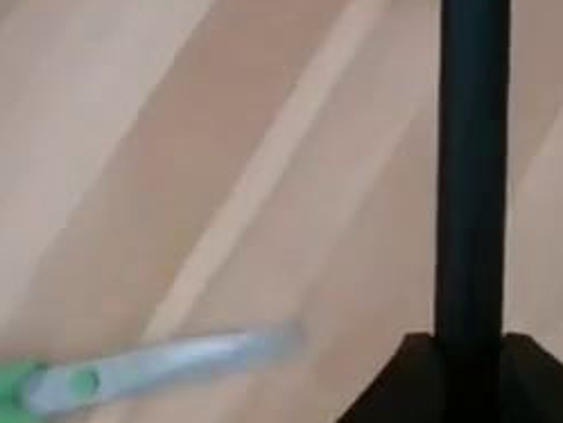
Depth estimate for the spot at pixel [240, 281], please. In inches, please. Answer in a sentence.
From the viewpoint of this photo, the spot at pixel [240, 281] is 10.9 in away.

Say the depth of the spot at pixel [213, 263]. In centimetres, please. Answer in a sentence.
Seen from the camera, the spot at pixel [213, 263] lies at a depth of 28.1 cm.

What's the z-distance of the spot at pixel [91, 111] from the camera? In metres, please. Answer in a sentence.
The camera sees the spot at pixel [91, 111] at a depth of 0.300 m.

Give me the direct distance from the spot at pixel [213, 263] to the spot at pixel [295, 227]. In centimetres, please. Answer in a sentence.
The spot at pixel [213, 263] and the spot at pixel [295, 227] sit about 3.3 cm from each other.

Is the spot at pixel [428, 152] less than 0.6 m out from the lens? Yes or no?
yes

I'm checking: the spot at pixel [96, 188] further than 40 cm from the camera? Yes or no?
no

